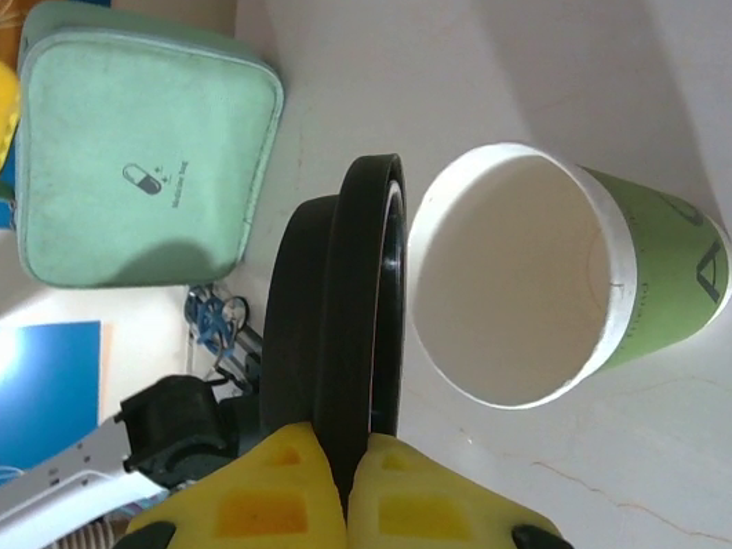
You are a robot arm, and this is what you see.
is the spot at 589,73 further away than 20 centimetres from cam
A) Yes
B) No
A) Yes
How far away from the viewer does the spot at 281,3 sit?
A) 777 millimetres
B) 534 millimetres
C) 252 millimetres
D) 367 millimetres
B) 534 millimetres
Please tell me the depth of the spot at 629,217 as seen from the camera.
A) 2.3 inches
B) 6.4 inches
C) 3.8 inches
B) 6.4 inches
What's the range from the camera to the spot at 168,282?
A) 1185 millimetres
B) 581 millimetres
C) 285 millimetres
B) 581 millimetres
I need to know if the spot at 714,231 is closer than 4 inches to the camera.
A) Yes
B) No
B) No
